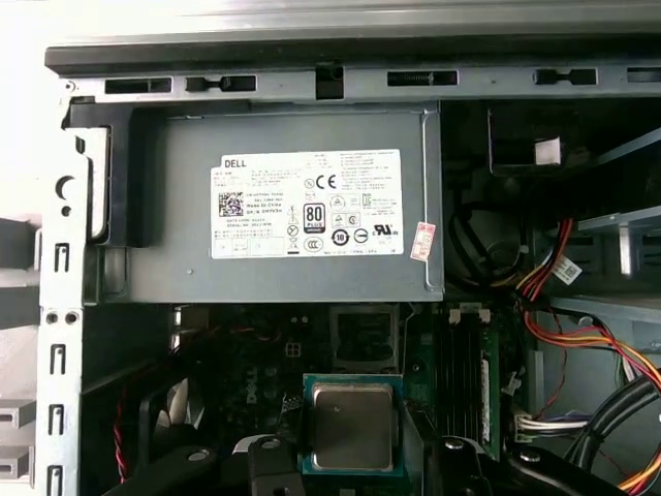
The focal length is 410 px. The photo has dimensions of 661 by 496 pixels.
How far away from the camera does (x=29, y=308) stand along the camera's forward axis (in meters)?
0.310

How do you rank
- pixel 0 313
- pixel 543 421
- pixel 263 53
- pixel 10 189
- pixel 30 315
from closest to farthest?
pixel 263 53
pixel 543 421
pixel 0 313
pixel 30 315
pixel 10 189

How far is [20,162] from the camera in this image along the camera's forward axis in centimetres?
33.7

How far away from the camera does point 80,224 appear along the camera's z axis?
6.06 inches

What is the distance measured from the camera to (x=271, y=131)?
16.8 centimetres

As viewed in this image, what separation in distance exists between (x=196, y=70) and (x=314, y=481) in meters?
0.164

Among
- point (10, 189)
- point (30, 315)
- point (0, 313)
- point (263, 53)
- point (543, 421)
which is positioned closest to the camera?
point (263, 53)

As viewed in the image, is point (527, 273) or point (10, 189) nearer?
point (527, 273)

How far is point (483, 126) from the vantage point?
0.180m

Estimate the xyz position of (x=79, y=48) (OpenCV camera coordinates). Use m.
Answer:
(-0.098, -0.080, 0.157)

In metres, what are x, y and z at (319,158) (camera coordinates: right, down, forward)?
(-0.005, -0.039, 0.167)

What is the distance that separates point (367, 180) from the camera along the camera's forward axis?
0.544 ft

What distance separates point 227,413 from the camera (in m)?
0.302

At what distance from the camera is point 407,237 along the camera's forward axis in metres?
0.164

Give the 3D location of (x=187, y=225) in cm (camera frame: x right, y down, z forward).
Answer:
(-5.9, -1.1, 16.7)

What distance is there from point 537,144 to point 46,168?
196 mm

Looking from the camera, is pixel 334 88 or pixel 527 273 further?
pixel 527 273

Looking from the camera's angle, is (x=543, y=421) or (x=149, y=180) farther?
(x=543, y=421)

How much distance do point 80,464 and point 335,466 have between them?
0.095 m

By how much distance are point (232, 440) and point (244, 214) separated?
0.682 ft

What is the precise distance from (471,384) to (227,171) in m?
0.227

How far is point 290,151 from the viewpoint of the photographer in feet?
0.549

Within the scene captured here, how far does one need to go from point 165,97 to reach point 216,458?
0.436 feet
